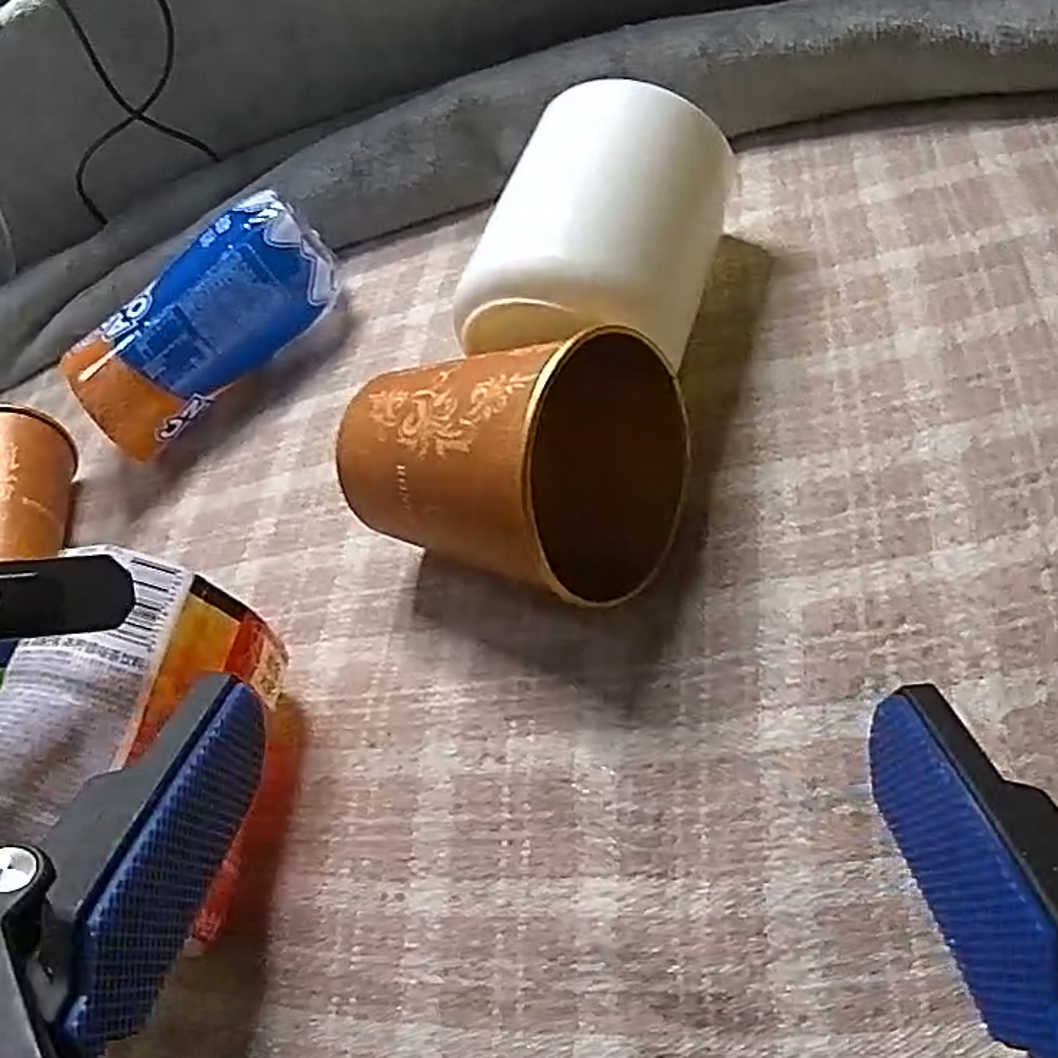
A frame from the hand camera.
Question: Considering only the image's vertical axis, to reach the white cup at (606,228), which way does the orange patterned cup at (566,436) need to move?
Answer: Up

Question: The orange patterned cup at (566,436) narrower than 4 in?
Answer: Yes

